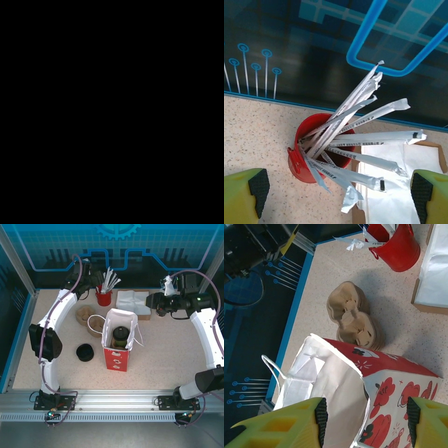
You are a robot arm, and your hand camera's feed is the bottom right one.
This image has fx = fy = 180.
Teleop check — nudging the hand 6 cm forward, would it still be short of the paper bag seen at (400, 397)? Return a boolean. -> true
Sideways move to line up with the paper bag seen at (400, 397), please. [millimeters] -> right: 49
